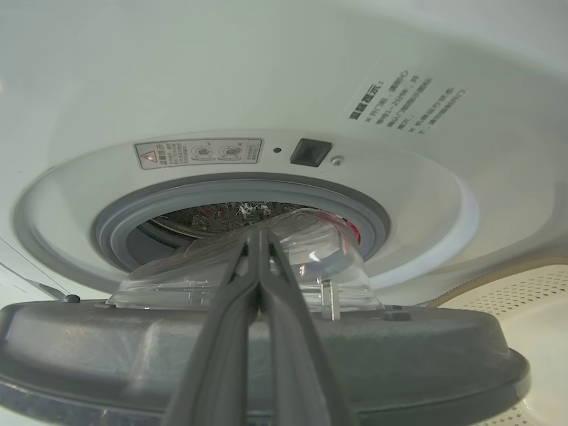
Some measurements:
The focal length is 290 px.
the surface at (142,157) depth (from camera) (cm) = 18
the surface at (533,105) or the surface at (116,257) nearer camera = surface at (533,105)
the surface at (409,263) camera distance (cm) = 33
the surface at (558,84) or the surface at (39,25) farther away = surface at (558,84)
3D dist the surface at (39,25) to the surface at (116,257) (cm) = 24
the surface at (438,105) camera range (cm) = 14
